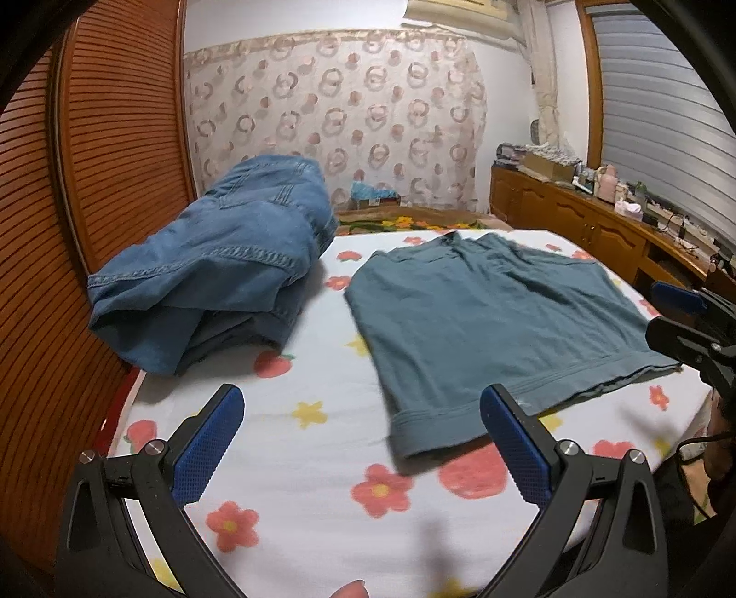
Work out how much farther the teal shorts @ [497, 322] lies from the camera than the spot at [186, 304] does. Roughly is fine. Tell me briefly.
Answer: 49 mm more distance.
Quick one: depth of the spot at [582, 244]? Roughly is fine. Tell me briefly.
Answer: 1166 mm or so.
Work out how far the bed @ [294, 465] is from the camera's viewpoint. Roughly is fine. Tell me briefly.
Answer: The depth is 154 mm.
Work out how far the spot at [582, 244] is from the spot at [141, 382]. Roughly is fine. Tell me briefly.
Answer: Estimated: 1761 mm.
